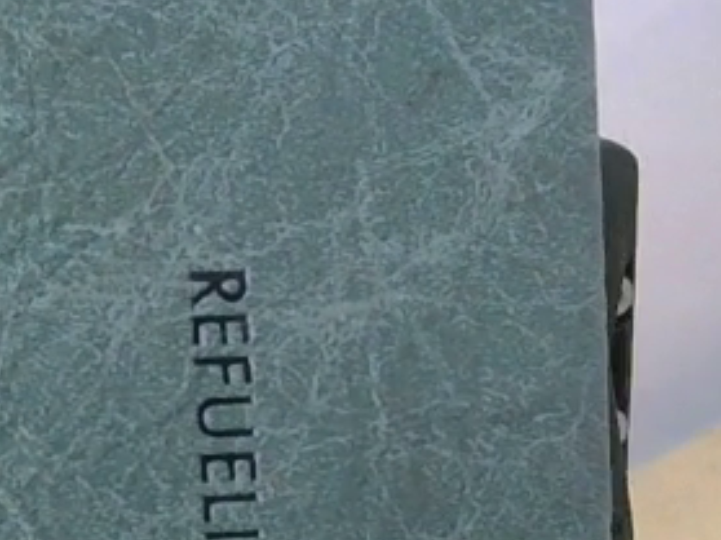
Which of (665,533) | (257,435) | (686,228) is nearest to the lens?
(257,435)

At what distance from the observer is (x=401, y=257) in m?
0.085

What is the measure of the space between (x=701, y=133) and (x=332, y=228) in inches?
25.46

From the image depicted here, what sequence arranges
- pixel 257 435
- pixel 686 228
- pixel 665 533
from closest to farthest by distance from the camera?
pixel 257 435
pixel 665 533
pixel 686 228

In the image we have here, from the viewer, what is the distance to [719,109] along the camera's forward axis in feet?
2.241

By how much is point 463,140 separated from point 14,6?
3.8 centimetres

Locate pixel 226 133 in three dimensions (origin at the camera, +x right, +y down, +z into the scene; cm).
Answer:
(-1.1, -1.1, 8.3)

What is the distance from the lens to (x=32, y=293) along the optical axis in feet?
0.257

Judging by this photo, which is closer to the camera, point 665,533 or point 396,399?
point 396,399

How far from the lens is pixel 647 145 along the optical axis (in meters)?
0.688

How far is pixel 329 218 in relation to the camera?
8.4 centimetres

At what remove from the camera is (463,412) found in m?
0.085

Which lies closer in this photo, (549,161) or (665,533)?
(549,161)

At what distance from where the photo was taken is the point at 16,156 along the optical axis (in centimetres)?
8.0

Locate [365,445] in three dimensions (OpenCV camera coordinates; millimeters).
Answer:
(0, 14, 82)

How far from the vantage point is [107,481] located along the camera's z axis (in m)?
0.077

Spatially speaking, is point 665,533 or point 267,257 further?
point 665,533

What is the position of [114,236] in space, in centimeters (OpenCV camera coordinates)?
(-2.0, -0.3, 8.0)

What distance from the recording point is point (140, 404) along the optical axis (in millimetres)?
79

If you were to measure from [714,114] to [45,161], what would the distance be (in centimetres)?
65.8
